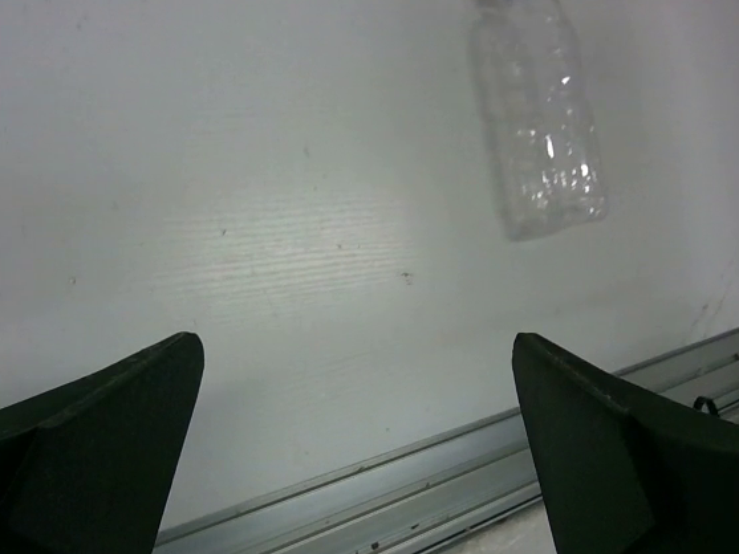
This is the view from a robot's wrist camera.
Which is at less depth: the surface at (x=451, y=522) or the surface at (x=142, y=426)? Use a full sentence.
When the surface at (x=451, y=522) and the surface at (x=142, y=426) are compared by distance to the camera, the closer is the surface at (x=142, y=426).
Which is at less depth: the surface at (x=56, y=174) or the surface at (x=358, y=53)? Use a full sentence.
When the surface at (x=56, y=174) and the surface at (x=358, y=53) are compared by distance to the camera, the closer is the surface at (x=56, y=174).
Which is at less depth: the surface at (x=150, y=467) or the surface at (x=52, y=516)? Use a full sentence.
When the surface at (x=150, y=467) and the surface at (x=52, y=516) are compared by distance to the camera, the closer is the surface at (x=52, y=516).
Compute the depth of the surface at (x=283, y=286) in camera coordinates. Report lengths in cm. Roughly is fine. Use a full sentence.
The photo places the surface at (x=283, y=286) at a depth of 33 centimetres.
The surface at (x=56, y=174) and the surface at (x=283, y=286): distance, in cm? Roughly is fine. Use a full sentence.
A straight line from the surface at (x=56, y=174) to the surface at (x=283, y=286) would be 14 centimetres long.
